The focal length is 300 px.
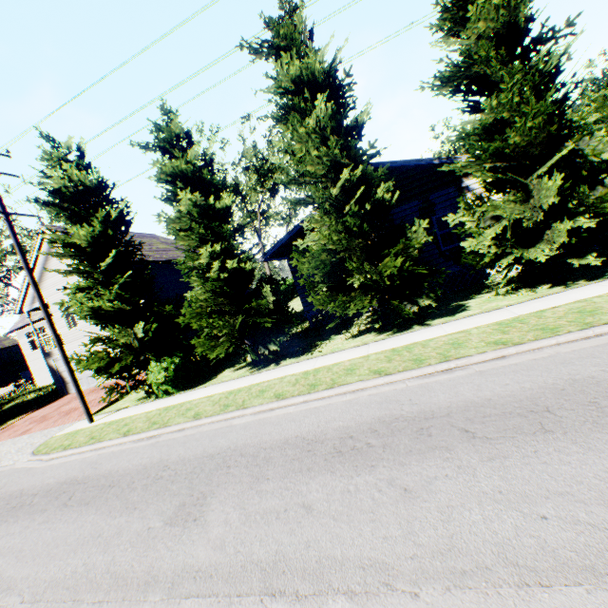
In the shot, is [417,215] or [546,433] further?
[417,215]

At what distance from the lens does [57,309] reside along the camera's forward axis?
21.3 m

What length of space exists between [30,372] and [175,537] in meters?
66.2

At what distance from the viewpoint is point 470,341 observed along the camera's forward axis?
7.19 m

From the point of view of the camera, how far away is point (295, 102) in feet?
32.8

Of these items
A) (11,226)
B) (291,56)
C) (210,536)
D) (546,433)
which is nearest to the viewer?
(546,433)

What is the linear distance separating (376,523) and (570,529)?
67.5 inches

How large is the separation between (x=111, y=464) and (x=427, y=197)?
14837 millimetres

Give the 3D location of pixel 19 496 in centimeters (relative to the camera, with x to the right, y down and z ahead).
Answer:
(-716, 484, 765)

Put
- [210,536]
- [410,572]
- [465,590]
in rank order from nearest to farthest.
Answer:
[465,590], [410,572], [210,536]

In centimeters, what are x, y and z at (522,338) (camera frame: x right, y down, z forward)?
(458, 73, 639)

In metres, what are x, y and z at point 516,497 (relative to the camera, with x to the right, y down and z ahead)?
(2.14, 1.95, 3.06)

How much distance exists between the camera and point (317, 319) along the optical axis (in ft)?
51.9

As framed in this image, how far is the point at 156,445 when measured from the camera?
26.0 ft

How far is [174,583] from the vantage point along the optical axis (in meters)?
3.45

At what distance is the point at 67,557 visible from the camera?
180 inches

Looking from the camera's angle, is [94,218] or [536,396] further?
[94,218]

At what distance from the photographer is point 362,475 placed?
163 inches

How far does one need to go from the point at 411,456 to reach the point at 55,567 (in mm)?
5415

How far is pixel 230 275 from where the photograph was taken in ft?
39.5

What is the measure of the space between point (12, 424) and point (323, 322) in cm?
2096

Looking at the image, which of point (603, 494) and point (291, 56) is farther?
point (291, 56)

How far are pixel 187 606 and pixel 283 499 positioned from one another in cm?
148
